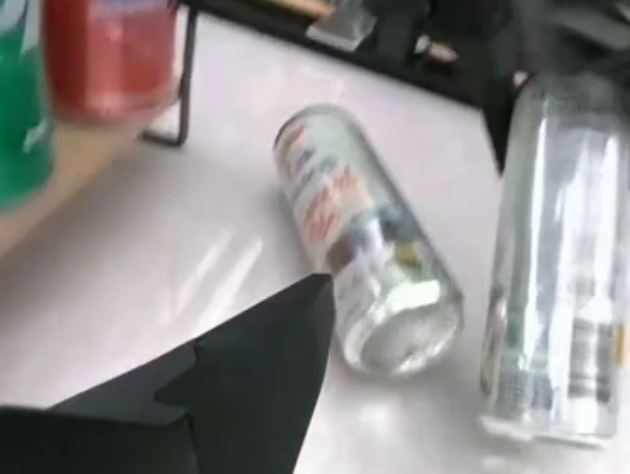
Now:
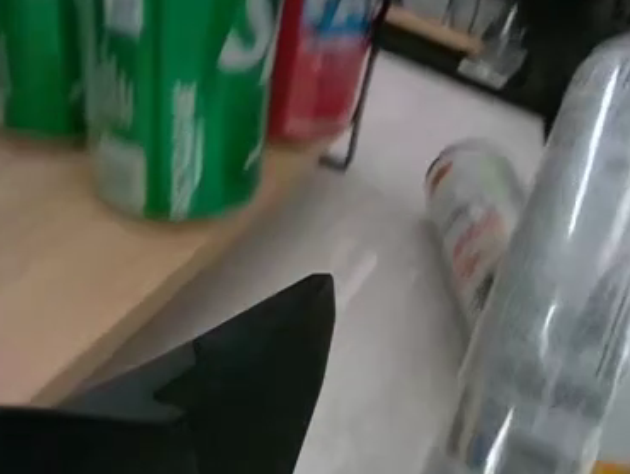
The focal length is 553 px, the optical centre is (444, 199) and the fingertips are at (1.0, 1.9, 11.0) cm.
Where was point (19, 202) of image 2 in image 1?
out of view
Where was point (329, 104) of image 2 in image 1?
[139, 75]
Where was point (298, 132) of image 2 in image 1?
[106, 108]
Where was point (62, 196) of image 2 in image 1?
out of view
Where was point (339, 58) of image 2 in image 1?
[142, 22]
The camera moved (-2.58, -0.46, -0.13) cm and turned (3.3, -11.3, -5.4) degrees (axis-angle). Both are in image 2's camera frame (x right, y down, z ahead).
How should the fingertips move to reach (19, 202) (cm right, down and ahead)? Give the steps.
Match in image 1: out of view, so can't triangulate
Depth by eye ~ 20.5 cm
Right of the camera ~ -16.0 cm
Down from the camera ~ 0.1 cm
Offset = (right, down, depth) - fingertips = (-16.0, 0.1, 20.5) - (1.0, 1.9, 11.0) = (-17.0, -1.8, 9.5) cm
Would closing now pinch that exact spot? no
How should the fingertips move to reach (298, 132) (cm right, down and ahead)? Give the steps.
Match in image 1: (106, 108)
Lens distortion: too large to triangulate
Depth by eye ~ 28.1 cm
Right of the camera = (x - centre x) * depth / focal length = (298 - 444) * 28.1 / 553 = -7.4 cm
Down from the camera = (y - centre y) * depth / focal length = (132 - 199) * 28.1 / 553 = -3.4 cm
Offset = (right, down, depth) - fingertips = (-7.4, -3.4, 28.1) - (1.0, 1.9, 11.0) = (-8.4, -5.3, 17.1) cm
Would closing now pinch that exact spot? no
